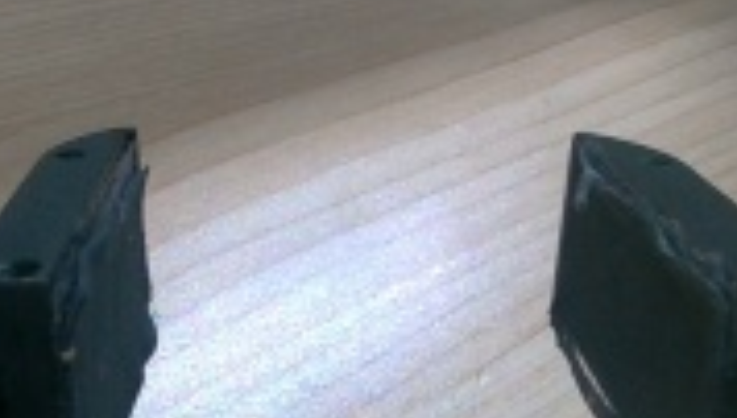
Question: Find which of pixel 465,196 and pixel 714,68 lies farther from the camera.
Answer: Pixel 714,68

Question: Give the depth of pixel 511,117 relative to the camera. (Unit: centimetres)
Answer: 22.7 centimetres

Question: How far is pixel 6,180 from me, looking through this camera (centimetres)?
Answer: 17.1 centimetres

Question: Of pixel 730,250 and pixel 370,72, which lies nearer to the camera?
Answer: Pixel 730,250

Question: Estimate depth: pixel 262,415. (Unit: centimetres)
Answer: 15.9 centimetres

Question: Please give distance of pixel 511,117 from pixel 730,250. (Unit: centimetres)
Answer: 14.4 centimetres

